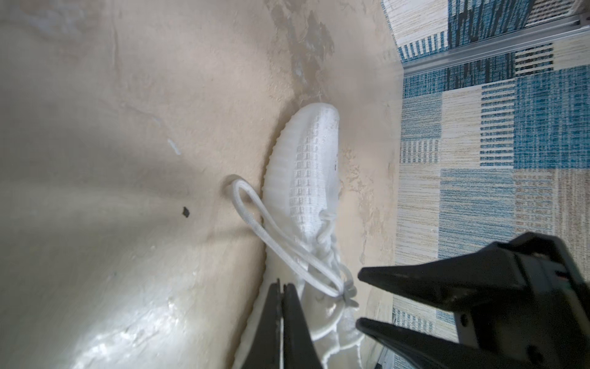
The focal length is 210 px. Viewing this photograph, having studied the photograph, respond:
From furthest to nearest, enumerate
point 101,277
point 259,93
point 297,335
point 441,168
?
point 441,168, point 259,93, point 101,277, point 297,335

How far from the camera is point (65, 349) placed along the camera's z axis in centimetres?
7.9

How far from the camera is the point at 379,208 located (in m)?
0.45

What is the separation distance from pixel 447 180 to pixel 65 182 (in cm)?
75.9

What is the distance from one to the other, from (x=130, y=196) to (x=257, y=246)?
0.296 ft

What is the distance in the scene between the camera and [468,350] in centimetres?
9.8

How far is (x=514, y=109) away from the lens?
0.52 m

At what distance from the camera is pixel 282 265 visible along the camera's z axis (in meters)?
0.15

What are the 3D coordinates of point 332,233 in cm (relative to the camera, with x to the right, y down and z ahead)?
(3.7, 3.9, 15.4)

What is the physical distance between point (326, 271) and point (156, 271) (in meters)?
0.10

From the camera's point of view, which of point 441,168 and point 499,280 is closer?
point 499,280

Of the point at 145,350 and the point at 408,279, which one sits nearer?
the point at 145,350

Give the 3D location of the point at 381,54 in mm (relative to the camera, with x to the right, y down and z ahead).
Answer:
(202, -236, 419)

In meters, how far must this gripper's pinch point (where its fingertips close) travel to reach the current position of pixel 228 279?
0.06

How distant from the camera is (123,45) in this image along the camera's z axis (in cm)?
9.0

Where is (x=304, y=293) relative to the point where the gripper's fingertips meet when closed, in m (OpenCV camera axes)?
(0.015, 0.020, 0.041)

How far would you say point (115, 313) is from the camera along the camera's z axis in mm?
91

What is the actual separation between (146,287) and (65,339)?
0.03 metres

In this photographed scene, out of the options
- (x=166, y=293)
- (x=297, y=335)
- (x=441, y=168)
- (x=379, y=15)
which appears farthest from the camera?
(x=441, y=168)

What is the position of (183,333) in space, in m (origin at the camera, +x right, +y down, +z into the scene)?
(-0.055, 0.081, 0.115)

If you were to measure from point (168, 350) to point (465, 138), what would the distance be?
0.76 m

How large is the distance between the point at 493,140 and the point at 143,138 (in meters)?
0.76

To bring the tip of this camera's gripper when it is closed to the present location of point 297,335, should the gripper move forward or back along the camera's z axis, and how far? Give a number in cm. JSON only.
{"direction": "back", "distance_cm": 3.0}

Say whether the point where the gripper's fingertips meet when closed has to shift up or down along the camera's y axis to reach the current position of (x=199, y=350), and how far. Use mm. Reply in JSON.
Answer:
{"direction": "down", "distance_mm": 46}

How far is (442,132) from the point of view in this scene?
0.61 m

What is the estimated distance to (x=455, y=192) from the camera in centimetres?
58.0

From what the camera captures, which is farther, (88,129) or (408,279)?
(408,279)
